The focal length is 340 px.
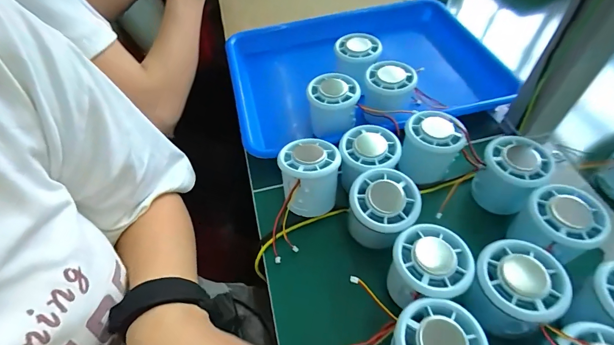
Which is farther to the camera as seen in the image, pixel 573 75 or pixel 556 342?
pixel 573 75

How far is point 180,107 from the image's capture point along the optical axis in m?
0.429

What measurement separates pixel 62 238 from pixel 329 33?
16.75 inches

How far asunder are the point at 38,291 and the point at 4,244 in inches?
1.36

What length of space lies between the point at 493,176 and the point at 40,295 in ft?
1.129

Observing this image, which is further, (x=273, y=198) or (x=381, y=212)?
(x=273, y=198)

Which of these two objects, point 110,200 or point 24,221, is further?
point 110,200

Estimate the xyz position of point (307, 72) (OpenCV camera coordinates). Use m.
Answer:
(0.001, -0.162, 0.547)

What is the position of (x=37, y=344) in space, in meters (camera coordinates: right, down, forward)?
(-0.147, 0.094, 0.184)

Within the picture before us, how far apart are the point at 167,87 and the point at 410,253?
0.339m

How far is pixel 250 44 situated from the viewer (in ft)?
1.635

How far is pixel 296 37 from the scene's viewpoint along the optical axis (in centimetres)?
50.3

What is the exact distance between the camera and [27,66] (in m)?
0.196

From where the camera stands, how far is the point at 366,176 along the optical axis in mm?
283

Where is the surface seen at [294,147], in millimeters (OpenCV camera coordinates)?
(-12, -24, 317)

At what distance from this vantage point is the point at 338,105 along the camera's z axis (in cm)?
34.3

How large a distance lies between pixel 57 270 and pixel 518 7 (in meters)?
1.433

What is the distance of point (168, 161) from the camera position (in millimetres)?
348

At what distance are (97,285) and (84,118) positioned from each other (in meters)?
0.115

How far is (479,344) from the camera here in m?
0.211

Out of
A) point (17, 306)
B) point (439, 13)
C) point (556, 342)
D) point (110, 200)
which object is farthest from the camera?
point (439, 13)

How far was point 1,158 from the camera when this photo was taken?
18.1cm

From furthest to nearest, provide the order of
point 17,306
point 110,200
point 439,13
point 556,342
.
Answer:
1. point 439,13
2. point 110,200
3. point 556,342
4. point 17,306
